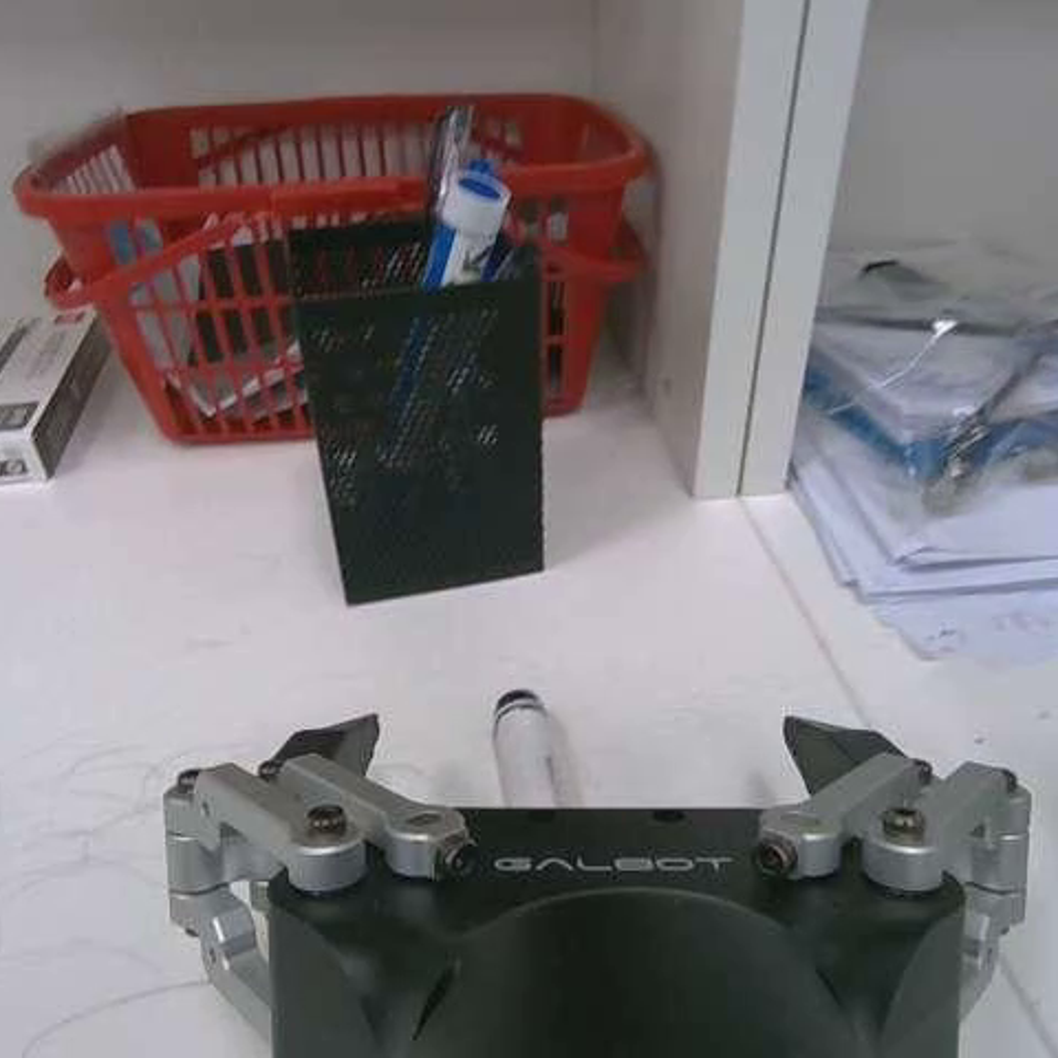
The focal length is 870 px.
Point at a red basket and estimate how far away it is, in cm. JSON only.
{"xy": [170, 208], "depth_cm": 30.8}
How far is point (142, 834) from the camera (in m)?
0.229
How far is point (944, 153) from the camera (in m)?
0.522
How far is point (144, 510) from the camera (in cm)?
35.2
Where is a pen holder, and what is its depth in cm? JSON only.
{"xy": [422, 375], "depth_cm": 26.0}
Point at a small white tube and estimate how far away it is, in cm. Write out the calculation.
Location: (523, 748)
Edge pixels: (494, 752), (551, 746)
Span in pixels = √((551 − 494)² + (752 − 746)²) = 57 px
Physical span ≈ 1.6 cm
Distance from the camera = focal length × physical span / span in pixels = 870 × 1.6 / 57 = 24.4 cm
